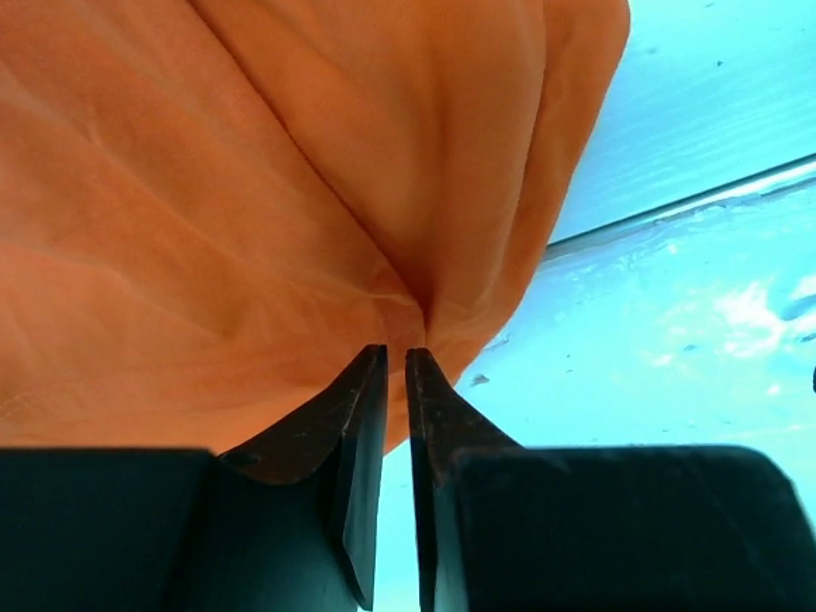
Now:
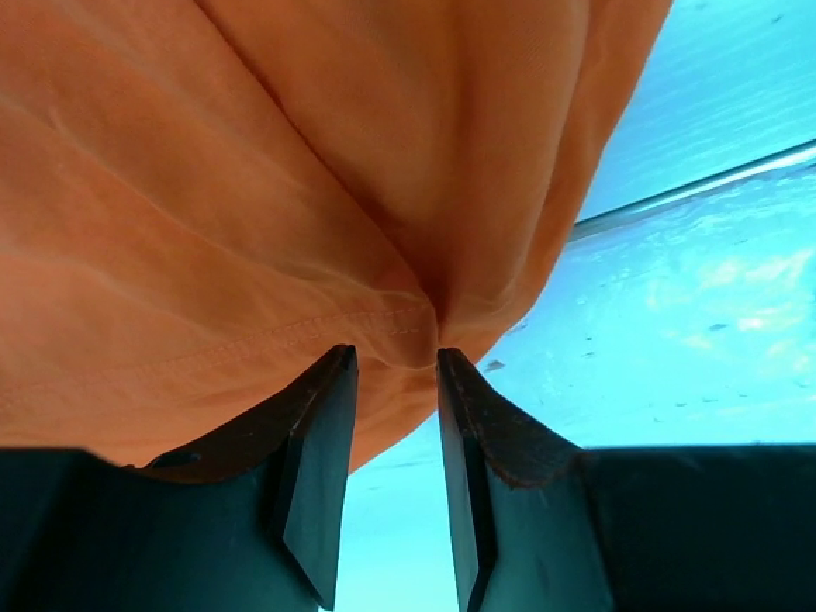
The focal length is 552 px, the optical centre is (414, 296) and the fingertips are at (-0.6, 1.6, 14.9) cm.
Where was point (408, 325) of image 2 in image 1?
[399, 329]
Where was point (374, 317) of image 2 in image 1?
[366, 324]
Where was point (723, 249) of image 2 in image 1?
[689, 271]
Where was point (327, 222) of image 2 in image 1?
[324, 232]
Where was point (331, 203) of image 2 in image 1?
[328, 214]
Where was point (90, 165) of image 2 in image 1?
[120, 175]
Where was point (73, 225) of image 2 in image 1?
[100, 230]
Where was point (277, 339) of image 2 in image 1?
[279, 345]
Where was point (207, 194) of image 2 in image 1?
[220, 204]
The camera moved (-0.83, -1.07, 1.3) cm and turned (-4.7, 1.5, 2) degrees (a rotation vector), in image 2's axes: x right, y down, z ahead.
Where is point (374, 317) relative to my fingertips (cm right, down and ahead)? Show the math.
Same point in image 1: (366, 324)
Lens distortion: small
Corrected for the turn = (366, 324) rotated by (4.7, -1.5, -2) degrees = (352, 281)
Shift in y = 281 - 317 = -36 px
Pixels from centre = 281 - 296 = -15 px
Depth = (focal length · move down - pixels from centre · move ahead) / shift = (552 · (-1.07) - (-15) · 1.3) / (-36) = (-590.64 - (-19.5)) / (-36) = -571.14 / (-36) = 15.9 cm
Right of the camera = (x - centre x) · depth / focal length = (374 - 414) · 15.9 / 552 = -1.2 cm
Down from the camera = (y - centre y) · depth / focal length = (317 - 296) · 15.9 / 552 = 0.6 cm
From the fingertips = (right, down, depth) - fingertips = (-1.2, 0.6, 15.9) - (-0.6, 1.6, 14.9) = (-0.6, -1.0, 1.0) cm
Would closing now pinch that exact spot? maybe
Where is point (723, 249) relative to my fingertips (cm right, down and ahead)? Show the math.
Same point in image 1: (689, 271)
Lens distortion: small
Corrected for the turn = (689, 271) rotated by (4.7, -1.5, -2) degrees = (671, 217)
Shift in x = 671 - 723 = -52 px
Pixels from centre = 671 - 414 = 257 px
Depth = (focal length · move right - pixels from centre · move ahead) / shift = (552 · (-0.83) - 257 · 1.3) / (-52) = (-458.16 - 334.1) / (-52) = -792.26 / (-52) = 15.2 cm
Right of the camera = (x - centre x) · depth / focal length = (723 - 414) · 15.2 / 552 = 8.5 cm
Down from the camera = (y - centre y) · depth / focal length = (249 - 296) · 15.2 / 552 = -1.3 cm
From the fingertips = (right, down, depth) - fingertips = (8.5, -1.3, 15.2) - (-0.6, 1.6, 14.9) = (9.1, -2.9, 0.3) cm
Would closing now pinch that exact spot? no
